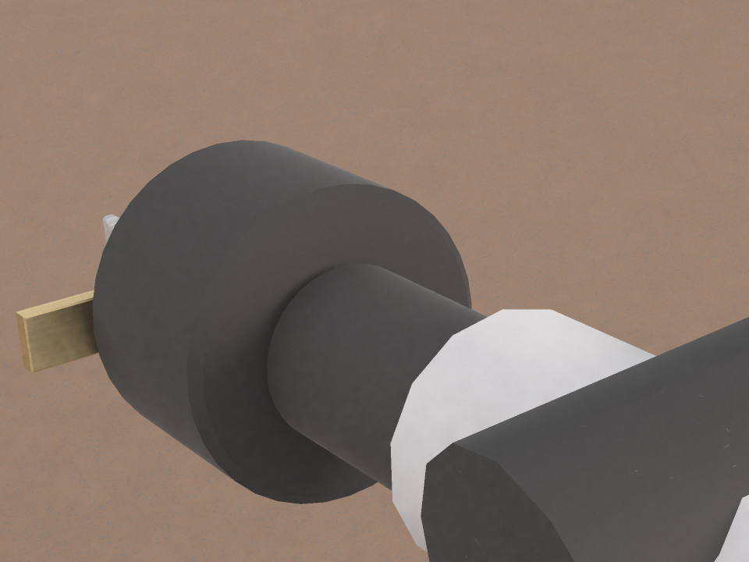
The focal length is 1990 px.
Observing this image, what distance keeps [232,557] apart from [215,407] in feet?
5.40

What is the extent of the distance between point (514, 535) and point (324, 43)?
263.0 cm

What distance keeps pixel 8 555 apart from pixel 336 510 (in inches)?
13.98

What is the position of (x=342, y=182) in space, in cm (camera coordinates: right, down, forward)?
(-0.8, -2.5, 49.7)

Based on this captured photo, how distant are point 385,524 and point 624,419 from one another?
1.78 m

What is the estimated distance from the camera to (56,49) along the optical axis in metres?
3.00

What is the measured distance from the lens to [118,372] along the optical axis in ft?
1.72

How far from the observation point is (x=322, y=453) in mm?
509

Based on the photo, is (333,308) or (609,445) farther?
(333,308)

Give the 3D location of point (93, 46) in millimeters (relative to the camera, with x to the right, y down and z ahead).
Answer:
(-424, -353, 3001)

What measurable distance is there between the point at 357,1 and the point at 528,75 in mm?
350

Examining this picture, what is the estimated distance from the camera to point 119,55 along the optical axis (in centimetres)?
297.3

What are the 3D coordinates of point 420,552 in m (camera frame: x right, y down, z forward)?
(0.049, 0.285, 2.095)

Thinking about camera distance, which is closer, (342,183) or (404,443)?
(404,443)

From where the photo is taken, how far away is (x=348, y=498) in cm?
216.9

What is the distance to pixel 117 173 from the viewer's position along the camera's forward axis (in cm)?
271.7

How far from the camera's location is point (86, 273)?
8.321 ft

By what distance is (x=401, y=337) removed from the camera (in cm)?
45.4

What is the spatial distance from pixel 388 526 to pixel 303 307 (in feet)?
5.47

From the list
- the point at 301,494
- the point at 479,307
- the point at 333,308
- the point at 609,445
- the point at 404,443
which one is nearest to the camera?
the point at 609,445

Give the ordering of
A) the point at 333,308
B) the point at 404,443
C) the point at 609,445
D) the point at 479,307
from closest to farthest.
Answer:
the point at 609,445
the point at 404,443
the point at 333,308
the point at 479,307

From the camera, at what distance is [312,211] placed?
1.602 ft
